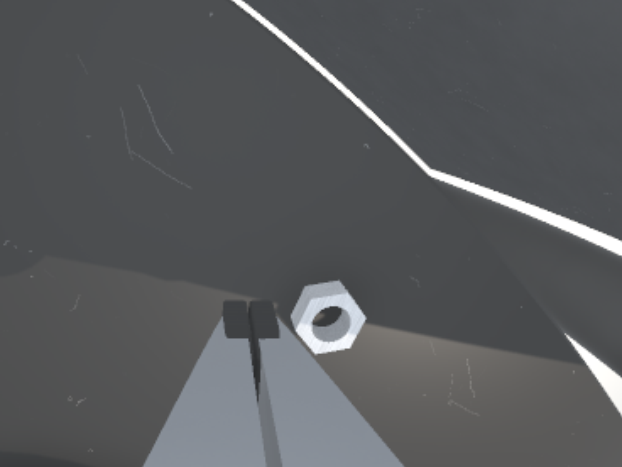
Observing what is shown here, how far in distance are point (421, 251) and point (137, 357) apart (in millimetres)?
133

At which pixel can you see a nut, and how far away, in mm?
[332, 332], 188 mm

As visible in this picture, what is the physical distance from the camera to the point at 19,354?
0.561 ft

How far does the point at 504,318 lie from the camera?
8.45 inches

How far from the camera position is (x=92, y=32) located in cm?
14.2

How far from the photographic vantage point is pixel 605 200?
0.450 meters

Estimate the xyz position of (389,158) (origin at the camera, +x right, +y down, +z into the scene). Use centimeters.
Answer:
(3.2, -3.0, 17.9)

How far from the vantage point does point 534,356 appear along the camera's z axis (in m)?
0.228

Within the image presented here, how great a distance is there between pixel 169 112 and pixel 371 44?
0.536 metres

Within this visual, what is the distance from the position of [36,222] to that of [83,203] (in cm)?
2.3

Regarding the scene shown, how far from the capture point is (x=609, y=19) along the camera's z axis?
230 mm

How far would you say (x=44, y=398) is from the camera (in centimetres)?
18.0

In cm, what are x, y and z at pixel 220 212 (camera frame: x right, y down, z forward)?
(-3.5, -0.8, 17.1)

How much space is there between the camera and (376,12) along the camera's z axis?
503mm
